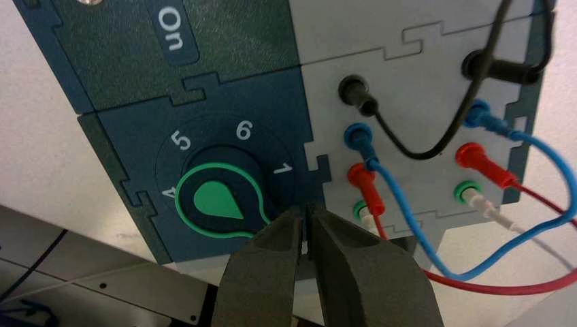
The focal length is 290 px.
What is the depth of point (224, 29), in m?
0.123
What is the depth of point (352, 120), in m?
0.142
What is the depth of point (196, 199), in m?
0.135
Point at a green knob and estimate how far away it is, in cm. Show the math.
Pixel: (218, 201)
Endpoints: (194, 196), (234, 201)
Size in pixels = √((234 − 194)² + (201 − 196)²) = 40 px
Physical size ≈ 1.9 cm
Depth = focal length × physical size / size in pixels = 290 × 1.9 / 40 = 13.8 cm
